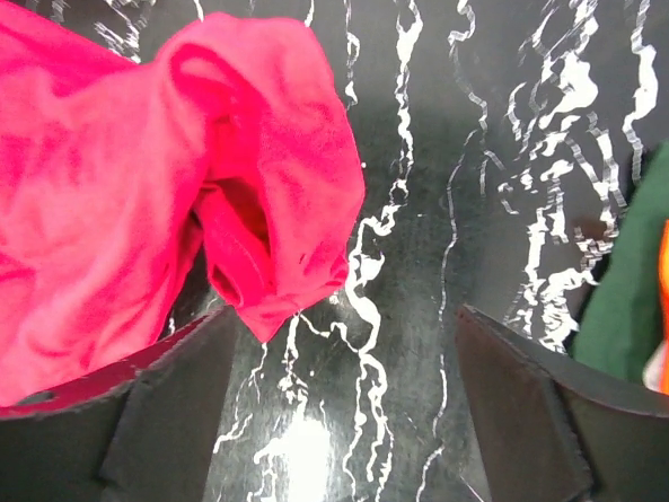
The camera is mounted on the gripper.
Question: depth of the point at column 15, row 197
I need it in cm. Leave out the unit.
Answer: 23.8

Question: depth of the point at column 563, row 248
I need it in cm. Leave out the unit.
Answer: 30.1

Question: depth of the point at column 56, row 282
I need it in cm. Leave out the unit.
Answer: 25.1

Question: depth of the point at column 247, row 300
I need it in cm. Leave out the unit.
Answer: 25.5

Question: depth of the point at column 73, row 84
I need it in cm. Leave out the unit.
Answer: 25.1

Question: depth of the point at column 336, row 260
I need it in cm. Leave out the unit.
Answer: 25.4

